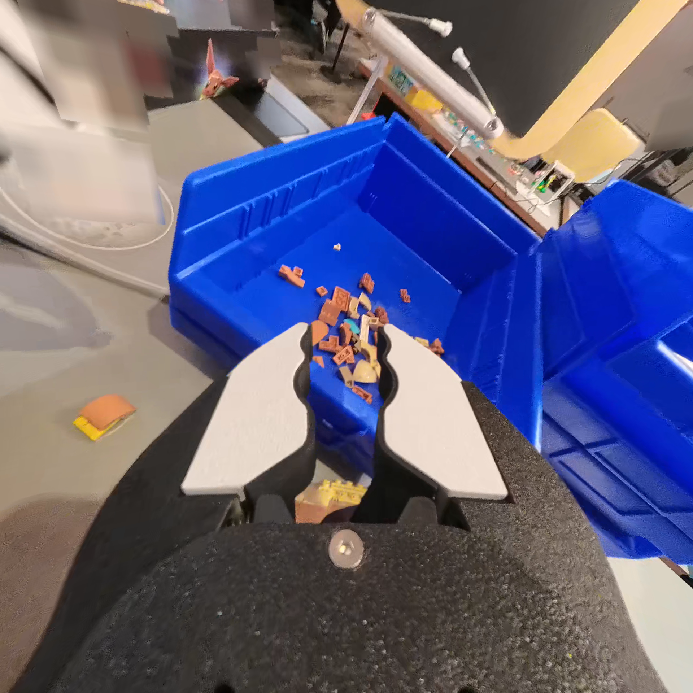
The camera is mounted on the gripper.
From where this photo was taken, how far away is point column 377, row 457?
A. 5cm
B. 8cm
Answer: B
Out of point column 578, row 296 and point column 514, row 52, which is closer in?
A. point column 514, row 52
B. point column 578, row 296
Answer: B
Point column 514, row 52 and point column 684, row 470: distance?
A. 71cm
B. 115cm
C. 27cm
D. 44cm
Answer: D
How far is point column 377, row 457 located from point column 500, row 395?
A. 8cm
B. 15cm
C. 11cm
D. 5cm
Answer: B
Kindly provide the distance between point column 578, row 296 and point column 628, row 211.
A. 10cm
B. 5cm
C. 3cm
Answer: A
